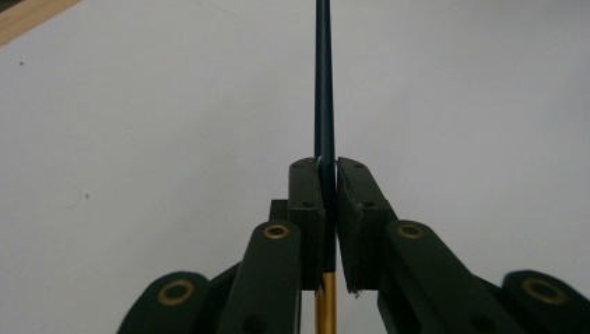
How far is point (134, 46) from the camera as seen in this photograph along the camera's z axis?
0.263 metres

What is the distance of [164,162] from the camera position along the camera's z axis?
21.0cm

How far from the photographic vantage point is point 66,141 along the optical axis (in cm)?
22.5

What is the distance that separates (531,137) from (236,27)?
0.238 metres

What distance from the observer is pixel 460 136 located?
199mm

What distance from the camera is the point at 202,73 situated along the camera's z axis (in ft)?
0.795

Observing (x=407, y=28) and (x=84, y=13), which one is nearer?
(x=407, y=28)

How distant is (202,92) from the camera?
23.4 centimetres

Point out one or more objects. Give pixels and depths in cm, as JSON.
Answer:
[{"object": "thin dark pen", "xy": [323, 83], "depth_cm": 9.4}]

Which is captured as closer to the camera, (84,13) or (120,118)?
(120,118)

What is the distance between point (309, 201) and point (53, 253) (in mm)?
197

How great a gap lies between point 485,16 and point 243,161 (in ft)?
0.741

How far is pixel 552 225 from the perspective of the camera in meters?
0.170

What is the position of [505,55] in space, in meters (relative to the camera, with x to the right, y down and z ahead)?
(0.157, -0.083, 0.224)

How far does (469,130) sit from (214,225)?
6.93 inches

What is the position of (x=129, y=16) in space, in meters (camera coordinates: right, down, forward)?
(-0.155, -0.141, 0.281)

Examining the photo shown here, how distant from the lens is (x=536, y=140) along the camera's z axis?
193 millimetres

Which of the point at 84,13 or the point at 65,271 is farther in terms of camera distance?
the point at 84,13
